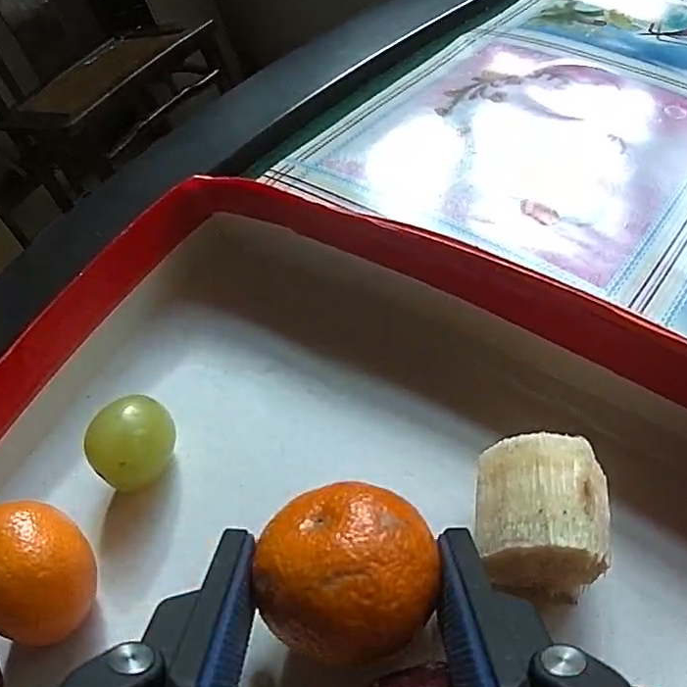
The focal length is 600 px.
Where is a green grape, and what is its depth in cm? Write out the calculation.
Location: (130, 439)
Endpoints: (99, 409), (164, 475)
Apparent size = √((164 - 99)² + (475 - 409)²) = 93 px
Actual size ≈ 2.4 cm
Depth = focal length × actual size / apparent size = 600 × 2.4 / 93 = 15.5 cm
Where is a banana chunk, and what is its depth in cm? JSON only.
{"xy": [544, 516], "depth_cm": 10.3}
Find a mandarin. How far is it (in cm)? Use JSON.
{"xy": [345, 569], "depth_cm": 10.2}
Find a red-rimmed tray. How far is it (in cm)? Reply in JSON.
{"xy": [442, 251], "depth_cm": 14.5}
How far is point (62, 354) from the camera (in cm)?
17.9
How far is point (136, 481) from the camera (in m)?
0.151
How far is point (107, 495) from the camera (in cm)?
16.2
